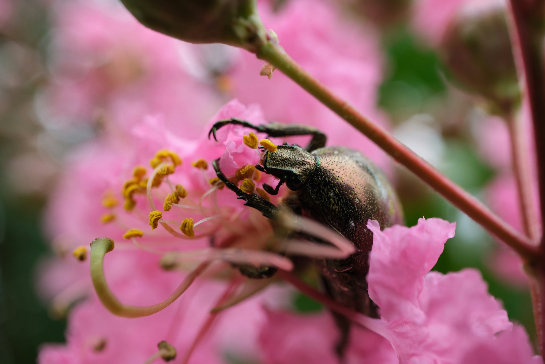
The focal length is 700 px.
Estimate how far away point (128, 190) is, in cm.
6.7
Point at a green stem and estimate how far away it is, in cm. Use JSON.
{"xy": [400, 153], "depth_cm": 5.7}
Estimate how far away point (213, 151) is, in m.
0.064
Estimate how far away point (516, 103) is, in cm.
7.7
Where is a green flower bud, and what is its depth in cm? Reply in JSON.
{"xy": [483, 56], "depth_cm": 7.7}
